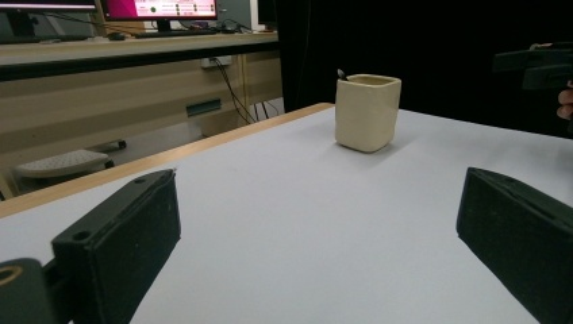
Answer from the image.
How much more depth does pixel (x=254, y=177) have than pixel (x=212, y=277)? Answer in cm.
15.9 centimetres.
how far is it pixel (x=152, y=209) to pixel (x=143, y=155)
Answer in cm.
207.2 centimetres.
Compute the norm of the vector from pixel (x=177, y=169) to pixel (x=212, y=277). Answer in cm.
22.6 centimetres.
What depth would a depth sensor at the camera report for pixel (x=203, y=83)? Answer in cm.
156.6 centimetres.
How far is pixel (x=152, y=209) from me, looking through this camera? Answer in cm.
7.5 centimetres.
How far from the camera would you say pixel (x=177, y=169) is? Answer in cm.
43.2 centimetres.
